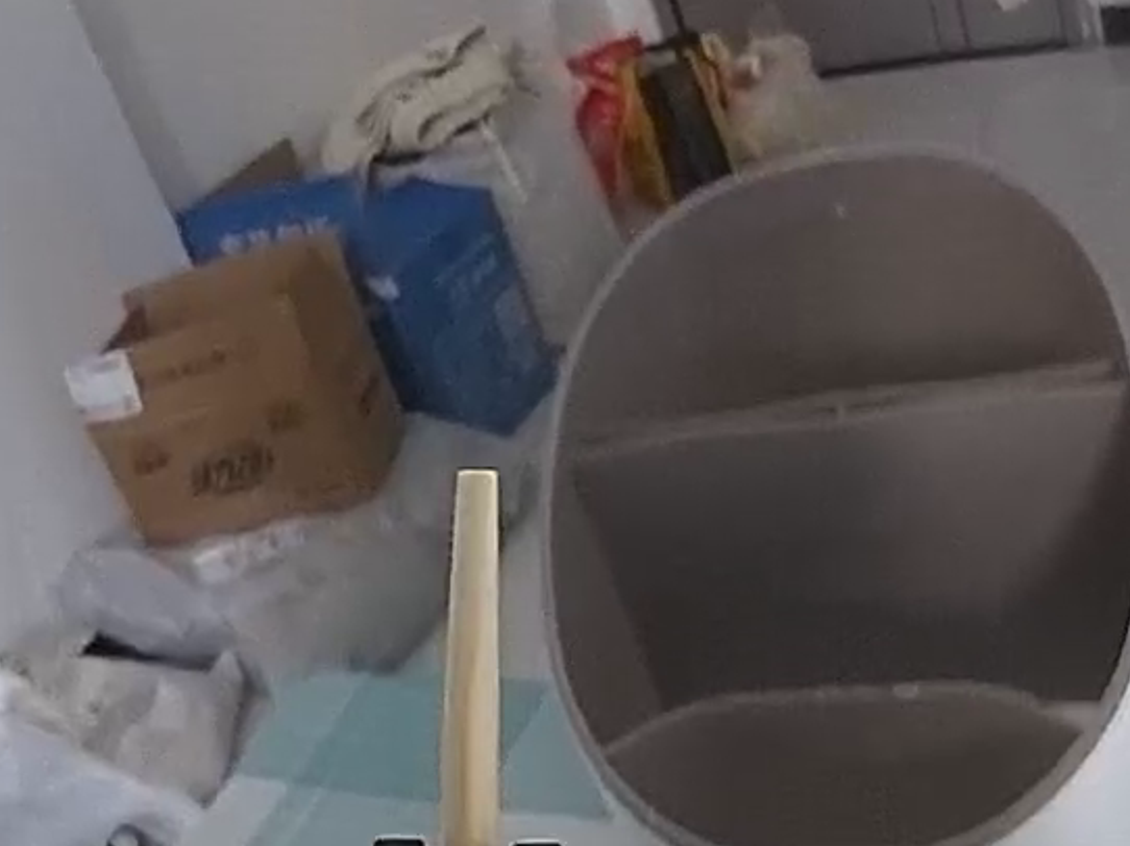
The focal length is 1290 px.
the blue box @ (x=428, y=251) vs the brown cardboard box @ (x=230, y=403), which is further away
The blue box
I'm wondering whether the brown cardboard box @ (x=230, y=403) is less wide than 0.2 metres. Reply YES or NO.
NO
